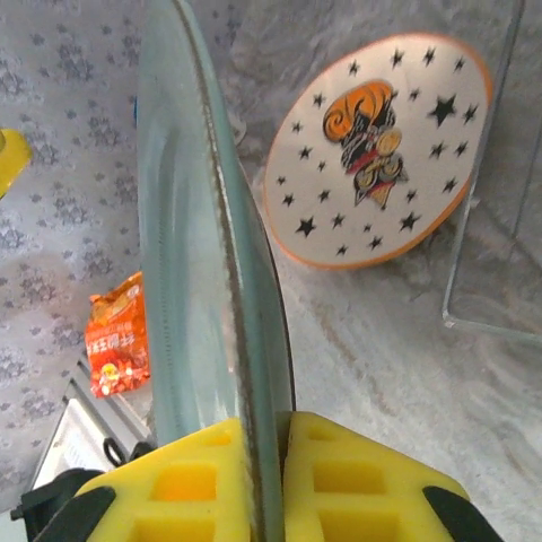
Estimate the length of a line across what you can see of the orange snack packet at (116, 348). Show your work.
Physical span ~ 12.8 cm
Opposite edges: (112, 290), (120, 391)
Span in pixels = sqrt((120 - 112)**2 + (391 - 290)**2) = 101 px
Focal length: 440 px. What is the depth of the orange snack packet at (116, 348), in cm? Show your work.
Depth = focal length * physical span / span in pixels = 440 * 12.8 / 101 = 55.8 cm
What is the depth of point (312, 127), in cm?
44.8
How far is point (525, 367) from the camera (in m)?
0.282
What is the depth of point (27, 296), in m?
0.590
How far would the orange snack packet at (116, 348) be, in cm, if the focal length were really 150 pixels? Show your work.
Depth = focal length * physical span / span in pixels = 150 * 12.8 / 101 = 19.0 cm
